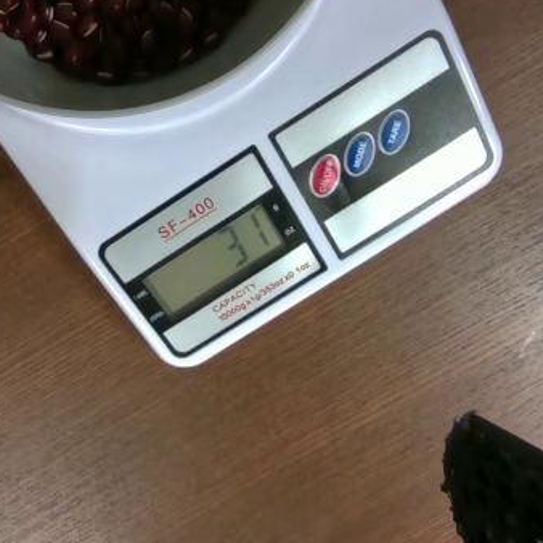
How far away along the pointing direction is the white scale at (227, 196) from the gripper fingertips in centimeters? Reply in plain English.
10.8cm forward.
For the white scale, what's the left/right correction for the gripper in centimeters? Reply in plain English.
Maybe 0.7cm right.
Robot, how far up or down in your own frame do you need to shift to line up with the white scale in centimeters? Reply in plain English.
Approximately 0.8cm up.
